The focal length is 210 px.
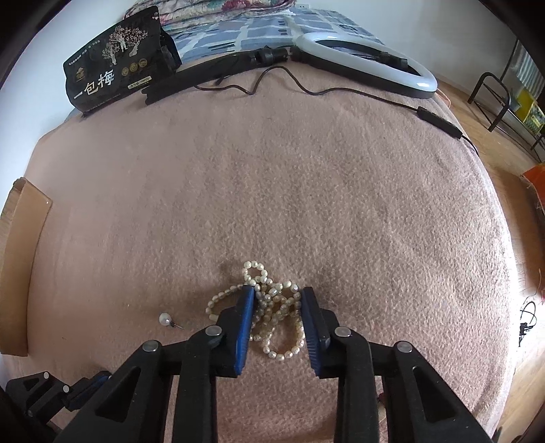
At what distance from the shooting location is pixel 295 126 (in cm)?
17.1

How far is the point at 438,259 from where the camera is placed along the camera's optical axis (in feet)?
0.398

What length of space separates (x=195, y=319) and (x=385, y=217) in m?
0.146

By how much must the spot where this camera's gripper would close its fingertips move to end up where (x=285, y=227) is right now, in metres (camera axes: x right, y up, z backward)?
(0.007, 0.042, -0.007)

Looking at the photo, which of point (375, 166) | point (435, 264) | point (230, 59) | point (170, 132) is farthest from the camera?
point (230, 59)

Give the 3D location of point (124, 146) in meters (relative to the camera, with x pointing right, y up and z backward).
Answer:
(-0.178, 0.108, -0.184)

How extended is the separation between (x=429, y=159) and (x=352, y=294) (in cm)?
15.8

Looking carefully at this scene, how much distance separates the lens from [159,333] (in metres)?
0.114

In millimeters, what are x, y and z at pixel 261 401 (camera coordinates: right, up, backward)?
(-8, -100, -98)

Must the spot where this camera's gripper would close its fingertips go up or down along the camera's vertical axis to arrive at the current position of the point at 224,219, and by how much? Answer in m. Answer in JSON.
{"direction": "up", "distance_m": 0.048}

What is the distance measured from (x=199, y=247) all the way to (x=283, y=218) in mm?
60

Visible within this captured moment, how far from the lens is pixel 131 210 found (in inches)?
5.88

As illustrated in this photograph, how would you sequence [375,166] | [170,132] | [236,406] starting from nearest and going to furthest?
[236,406] → [375,166] → [170,132]

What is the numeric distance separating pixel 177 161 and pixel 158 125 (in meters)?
0.081

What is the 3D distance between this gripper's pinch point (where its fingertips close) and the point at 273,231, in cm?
4.0

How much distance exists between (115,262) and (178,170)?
94mm

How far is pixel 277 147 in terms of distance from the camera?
16.3cm

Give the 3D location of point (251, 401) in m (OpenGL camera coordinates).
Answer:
(-0.014, -0.100, -0.098)

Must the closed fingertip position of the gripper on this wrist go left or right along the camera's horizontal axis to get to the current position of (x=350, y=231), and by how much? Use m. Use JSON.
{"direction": "right", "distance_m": 0.050}

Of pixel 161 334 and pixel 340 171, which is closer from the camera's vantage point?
pixel 161 334

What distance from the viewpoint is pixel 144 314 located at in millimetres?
119

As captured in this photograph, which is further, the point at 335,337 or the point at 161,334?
the point at 161,334

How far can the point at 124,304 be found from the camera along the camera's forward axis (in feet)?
0.398

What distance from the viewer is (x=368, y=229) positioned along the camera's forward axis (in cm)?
13.2

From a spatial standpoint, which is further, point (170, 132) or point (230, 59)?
point (230, 59)

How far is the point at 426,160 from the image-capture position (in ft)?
0.506

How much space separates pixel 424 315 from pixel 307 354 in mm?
84
